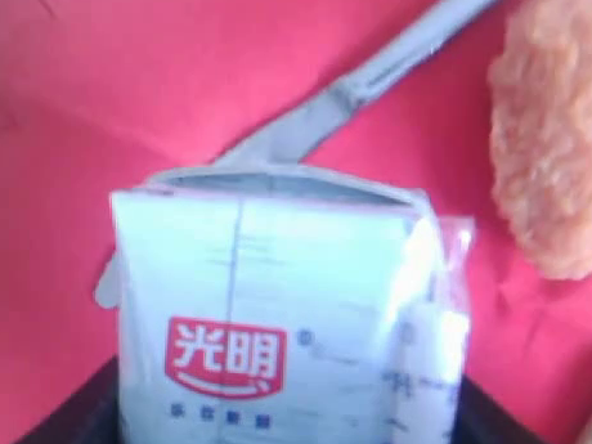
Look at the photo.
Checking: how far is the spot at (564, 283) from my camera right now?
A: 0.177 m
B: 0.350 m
A
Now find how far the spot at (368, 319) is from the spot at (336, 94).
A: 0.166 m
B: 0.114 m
B
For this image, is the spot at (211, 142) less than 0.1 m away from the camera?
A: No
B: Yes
A
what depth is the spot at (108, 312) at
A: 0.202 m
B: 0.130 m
A
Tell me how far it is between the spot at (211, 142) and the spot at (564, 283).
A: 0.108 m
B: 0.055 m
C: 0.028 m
A
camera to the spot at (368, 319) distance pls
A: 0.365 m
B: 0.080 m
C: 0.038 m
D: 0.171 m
B
